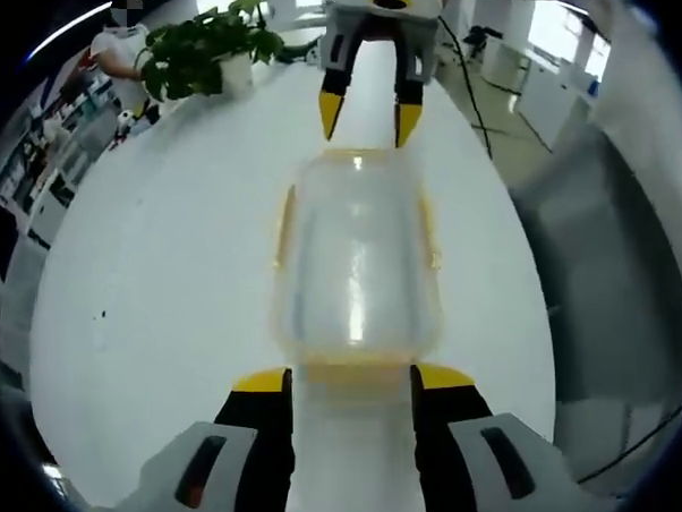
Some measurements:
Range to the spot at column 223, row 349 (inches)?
Looks like 7.9 in.
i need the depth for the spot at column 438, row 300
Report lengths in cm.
The spot at column 438, row 300 sits about 21.5 cm away.
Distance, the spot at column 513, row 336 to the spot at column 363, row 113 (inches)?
They're about 16.1 in apart.
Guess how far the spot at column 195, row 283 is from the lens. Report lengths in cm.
23.6 cm from the camera.
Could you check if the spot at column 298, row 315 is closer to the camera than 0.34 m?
yes
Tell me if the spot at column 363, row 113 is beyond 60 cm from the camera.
no
